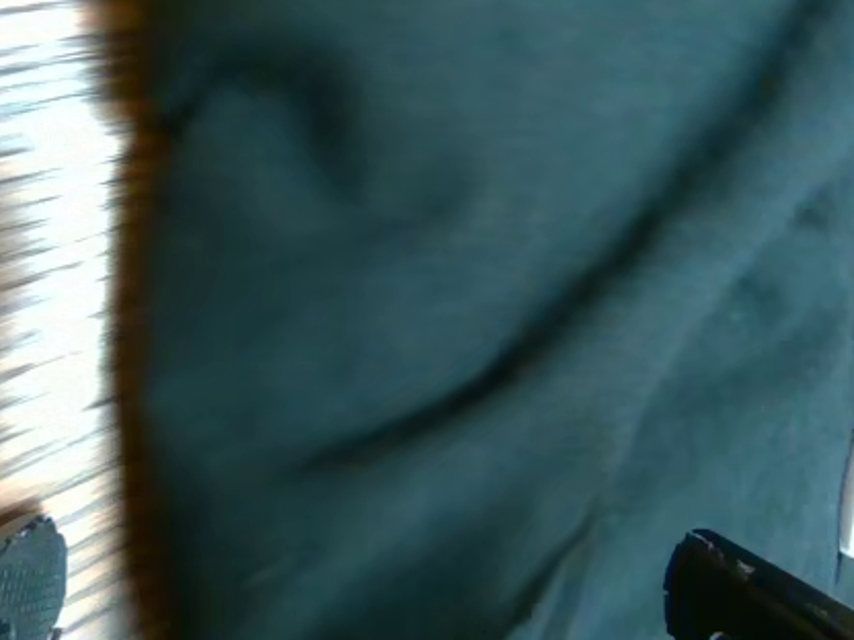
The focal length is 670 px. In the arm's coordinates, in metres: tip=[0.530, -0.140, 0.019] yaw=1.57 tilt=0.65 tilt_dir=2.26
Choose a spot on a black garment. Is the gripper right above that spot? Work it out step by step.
Black garment: pixel (547, 158)
Spot straight below the gripper: (289, 498)
Gap right in the image ~ 0.059 m
Gap up in the image ~ 0.065 m
Image right, in the arm's axes = (cos(yaw), sin(yaw)) = (cos(1.57), sin(1.57)) = (0.001, 1.000)
Image up, in the arm's axes = (-sin(yaw), cos(yaw)) = (-1.000, 0.001)
Move = gap right * image right + gap up * image up = 0.059 * (0.001, 1.000) + 0.065 * (-1.000, 0.001) = (-0.065, 0.059) m
Goal = tip + move = (0.530, -0.140) + (-0.065, 0.059) = (0.465, -0.081) m
Length of the move = sqrt((-0.065)**2 + 0.059**2) = 0.088 m
Lined up (within 0.02 m)? 0.088 >= 0.02, so no
